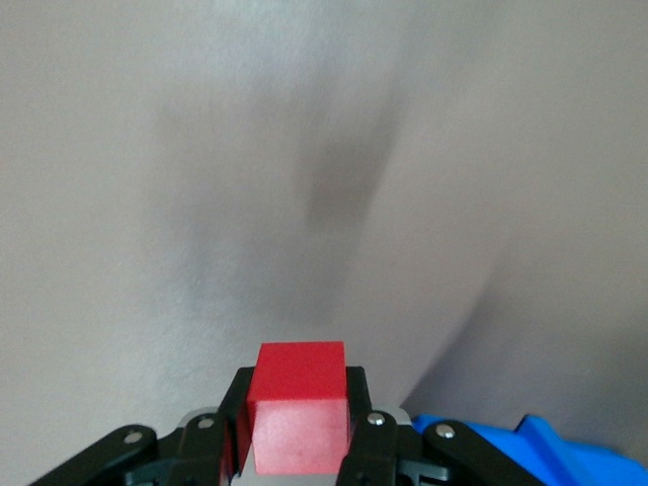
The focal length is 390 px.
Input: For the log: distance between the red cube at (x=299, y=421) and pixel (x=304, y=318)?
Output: 0.137 m
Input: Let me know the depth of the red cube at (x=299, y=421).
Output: 0.135 m
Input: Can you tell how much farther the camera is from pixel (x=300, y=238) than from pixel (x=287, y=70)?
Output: 0.037 m
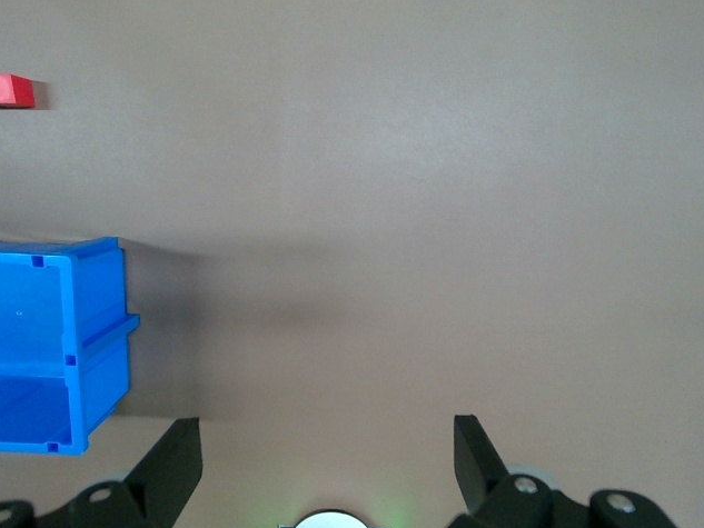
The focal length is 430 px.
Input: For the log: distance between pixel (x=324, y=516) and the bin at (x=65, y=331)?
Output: 0.483 m
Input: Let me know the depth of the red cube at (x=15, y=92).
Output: 0.548 m
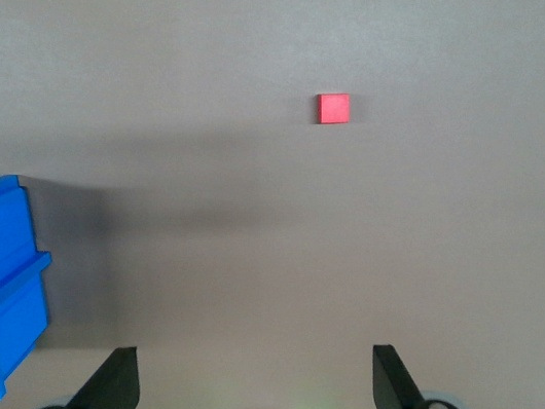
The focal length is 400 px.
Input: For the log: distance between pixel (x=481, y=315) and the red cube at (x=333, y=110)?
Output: 0.411 m
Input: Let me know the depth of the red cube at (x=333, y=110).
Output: 0.501 m
